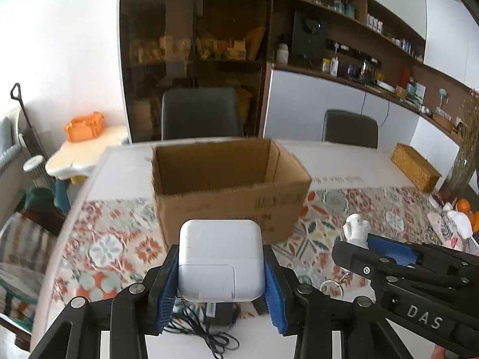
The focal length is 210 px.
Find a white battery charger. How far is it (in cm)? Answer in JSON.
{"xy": [221, 254], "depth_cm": 10.2}
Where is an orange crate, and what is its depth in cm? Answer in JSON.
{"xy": [79, 129], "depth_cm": 119.9}
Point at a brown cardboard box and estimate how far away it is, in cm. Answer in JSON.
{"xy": [249, 179], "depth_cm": 45.0}
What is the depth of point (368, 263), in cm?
10.8
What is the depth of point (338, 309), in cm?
6.5
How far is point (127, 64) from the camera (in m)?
0.940
